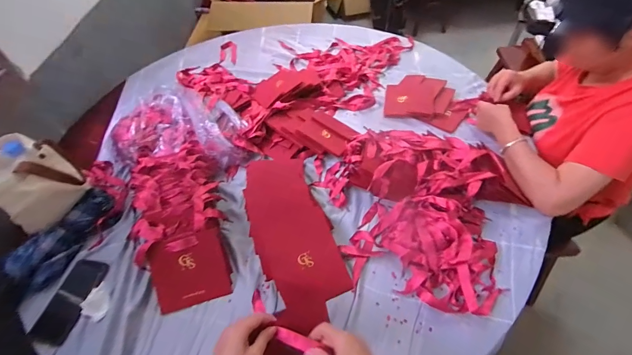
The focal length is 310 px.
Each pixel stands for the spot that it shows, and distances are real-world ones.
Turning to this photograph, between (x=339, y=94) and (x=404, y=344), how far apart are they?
0.75 m

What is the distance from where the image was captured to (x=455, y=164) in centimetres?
71.1

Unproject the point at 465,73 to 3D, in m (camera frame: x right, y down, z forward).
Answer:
(0.506, -0.350, 1.052)

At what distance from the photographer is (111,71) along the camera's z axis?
4.452 ft

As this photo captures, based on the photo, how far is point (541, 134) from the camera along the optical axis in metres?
0.82

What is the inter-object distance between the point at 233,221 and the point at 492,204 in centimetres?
61.2

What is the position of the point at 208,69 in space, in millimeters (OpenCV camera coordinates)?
(-392, -396, 1140)

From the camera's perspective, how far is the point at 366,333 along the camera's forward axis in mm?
572

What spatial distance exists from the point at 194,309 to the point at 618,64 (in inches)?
39.40

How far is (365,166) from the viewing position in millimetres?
708

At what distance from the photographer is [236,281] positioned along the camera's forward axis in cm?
64.4

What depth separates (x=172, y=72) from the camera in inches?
44.98

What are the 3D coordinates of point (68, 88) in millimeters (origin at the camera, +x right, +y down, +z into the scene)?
(-895, -321, 1126)

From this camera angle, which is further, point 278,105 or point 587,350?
point 587,350

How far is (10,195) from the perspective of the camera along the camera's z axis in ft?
2.06

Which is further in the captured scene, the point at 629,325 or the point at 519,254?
the point at 629,325

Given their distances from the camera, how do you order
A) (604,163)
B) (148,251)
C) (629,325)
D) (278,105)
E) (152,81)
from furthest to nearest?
(629,325) → (152,81) → (278,105) → (604,163) → (148,251)

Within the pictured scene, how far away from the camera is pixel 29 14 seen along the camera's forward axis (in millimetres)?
897

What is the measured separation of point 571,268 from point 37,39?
2986 millimetres

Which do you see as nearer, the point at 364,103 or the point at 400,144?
the point at 400,144

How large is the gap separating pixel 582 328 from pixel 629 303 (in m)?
0.30

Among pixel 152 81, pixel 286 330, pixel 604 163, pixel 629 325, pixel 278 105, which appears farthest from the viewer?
pixel 629 325

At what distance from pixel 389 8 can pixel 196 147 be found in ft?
7.21
